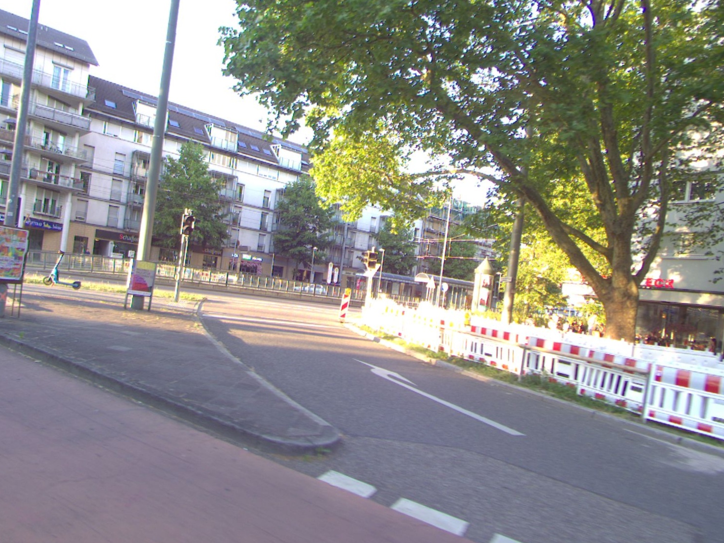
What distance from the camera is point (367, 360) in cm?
1079

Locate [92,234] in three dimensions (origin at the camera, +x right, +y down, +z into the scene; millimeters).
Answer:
(-28389, -3744, 48896)

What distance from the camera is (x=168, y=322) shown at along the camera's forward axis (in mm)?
11049

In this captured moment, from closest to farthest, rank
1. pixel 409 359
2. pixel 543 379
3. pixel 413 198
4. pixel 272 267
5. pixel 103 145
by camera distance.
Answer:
pixel 543 379 < pixel 409 359 < pixel 413 198 < pixel 103 145 < pixel 272 267

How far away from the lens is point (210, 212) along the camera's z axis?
52894 millimetres

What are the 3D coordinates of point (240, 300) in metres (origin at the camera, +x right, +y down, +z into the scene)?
(-6.61, 1.54, 25.81)

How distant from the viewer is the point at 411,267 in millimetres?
70597

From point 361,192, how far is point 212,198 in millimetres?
32230

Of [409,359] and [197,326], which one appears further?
[409,359]

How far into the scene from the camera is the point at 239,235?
2361 inches

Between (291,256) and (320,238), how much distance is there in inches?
165

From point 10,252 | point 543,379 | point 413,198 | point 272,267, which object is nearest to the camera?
point 10,252

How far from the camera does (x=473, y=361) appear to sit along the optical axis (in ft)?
40.8

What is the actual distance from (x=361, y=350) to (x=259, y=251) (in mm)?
51510

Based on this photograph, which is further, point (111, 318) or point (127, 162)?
point (127, 162)

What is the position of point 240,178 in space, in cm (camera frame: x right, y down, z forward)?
(-1524, -1123, 5969)

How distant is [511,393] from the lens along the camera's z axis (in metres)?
9.56

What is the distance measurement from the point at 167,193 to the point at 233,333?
39.0 meters

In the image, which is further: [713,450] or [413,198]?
[413,198]

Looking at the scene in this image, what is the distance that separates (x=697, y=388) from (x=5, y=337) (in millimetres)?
10351

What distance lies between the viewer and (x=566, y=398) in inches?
378

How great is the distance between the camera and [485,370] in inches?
454

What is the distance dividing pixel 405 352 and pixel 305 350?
395cm
